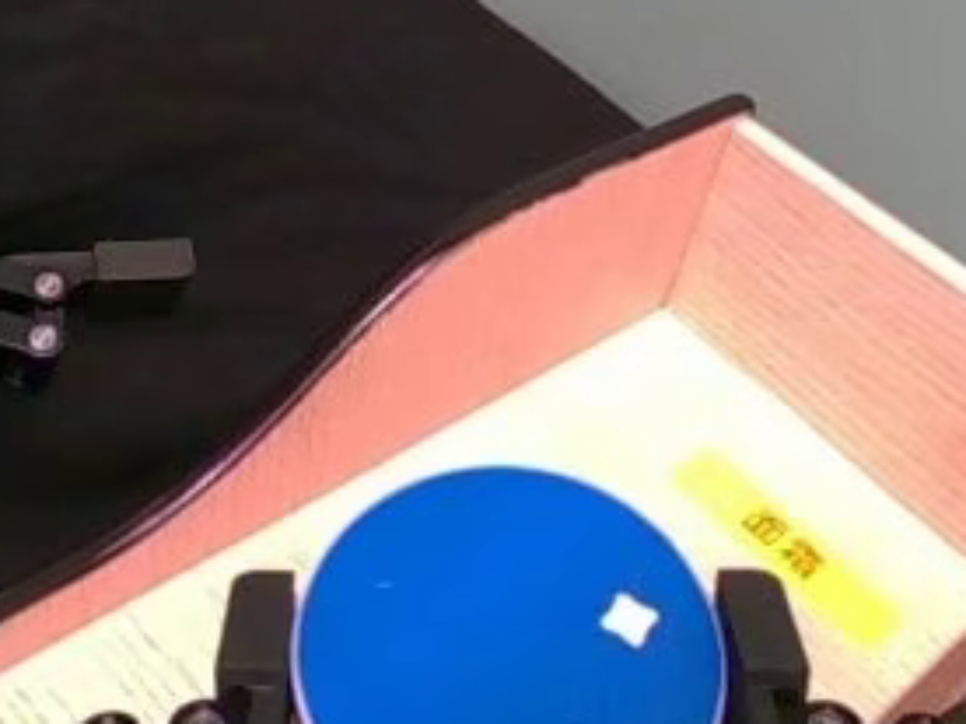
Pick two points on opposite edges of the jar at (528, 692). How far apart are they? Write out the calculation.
True size ≈ 4.5 cm
Opposite edges: (295, 692), (722, 692)
Size in pixels = 722 - 295 = 427 px
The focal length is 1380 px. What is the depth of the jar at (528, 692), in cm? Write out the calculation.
Depth = focal length * true size / size in pixels = 1380 * 4.5 / 427 = 14.5 cm
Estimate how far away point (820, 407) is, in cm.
28.9
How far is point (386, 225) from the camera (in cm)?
45.5
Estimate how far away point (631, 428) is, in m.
0.285
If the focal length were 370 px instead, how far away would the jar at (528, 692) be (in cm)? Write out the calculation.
Depth = focal length * true size / size in pixels = 370 * 4.5 / 427 = 3.9 cm
